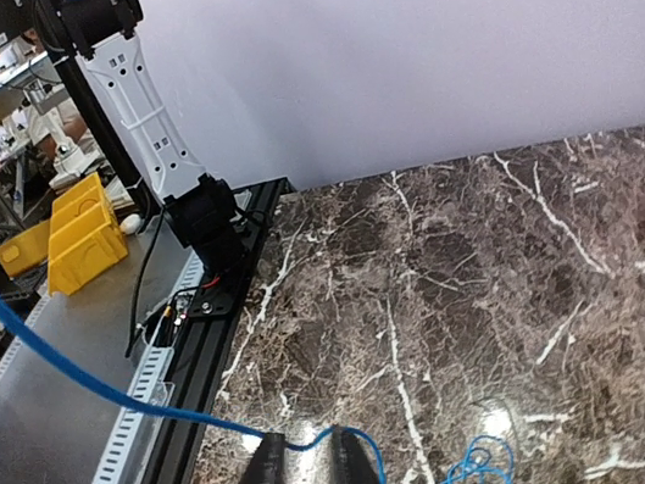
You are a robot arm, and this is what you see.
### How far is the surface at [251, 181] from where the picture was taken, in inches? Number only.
29.5

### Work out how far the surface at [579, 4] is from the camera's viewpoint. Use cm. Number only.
47.1

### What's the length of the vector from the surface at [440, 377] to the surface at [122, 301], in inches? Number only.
19.1

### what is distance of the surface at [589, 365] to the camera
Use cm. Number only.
30.3

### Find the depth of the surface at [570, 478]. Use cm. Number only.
24.1

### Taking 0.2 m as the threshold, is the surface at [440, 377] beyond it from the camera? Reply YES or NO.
YES.

